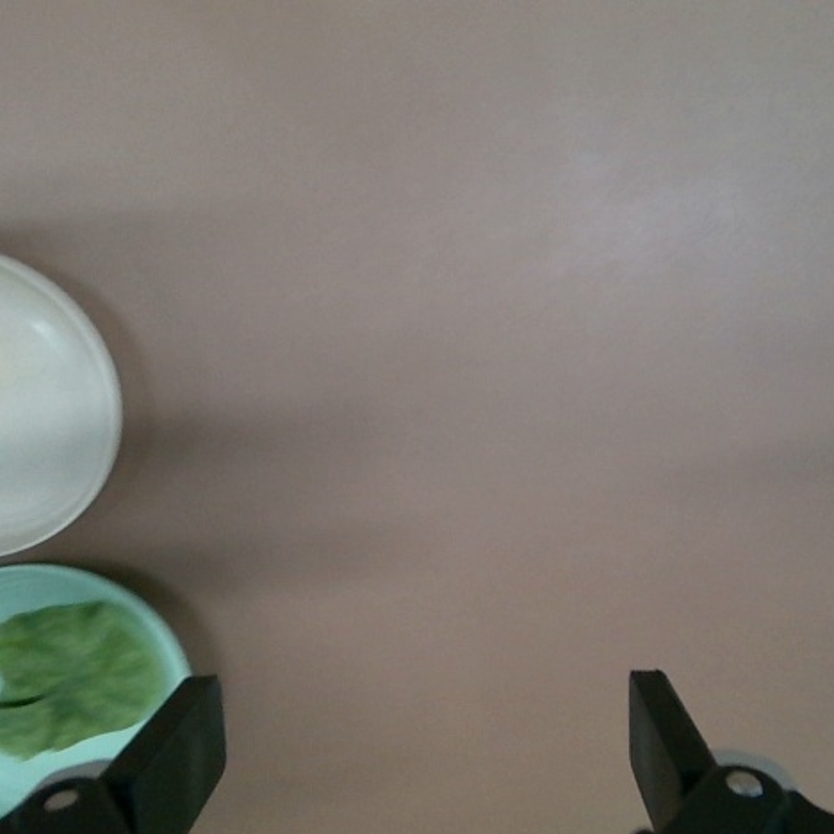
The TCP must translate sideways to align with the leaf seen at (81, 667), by 10.2 in left.
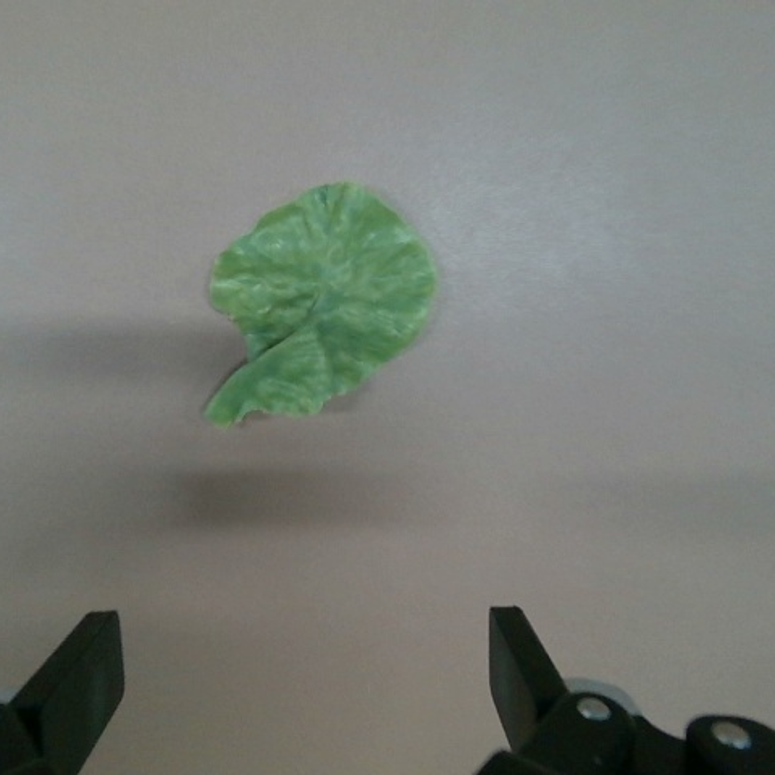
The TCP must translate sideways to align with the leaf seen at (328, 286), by 0.1 in right.
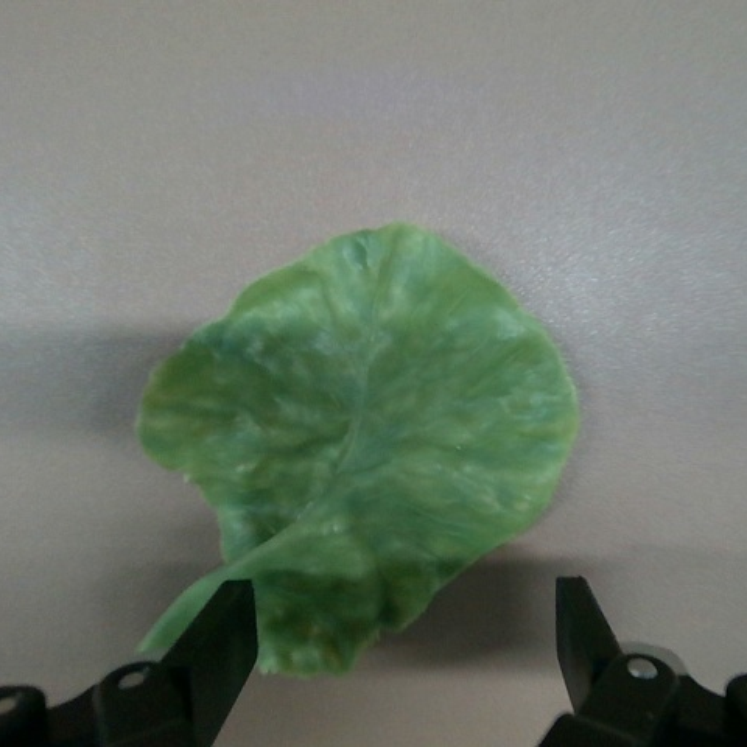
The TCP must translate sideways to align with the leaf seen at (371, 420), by 0.4 in left.
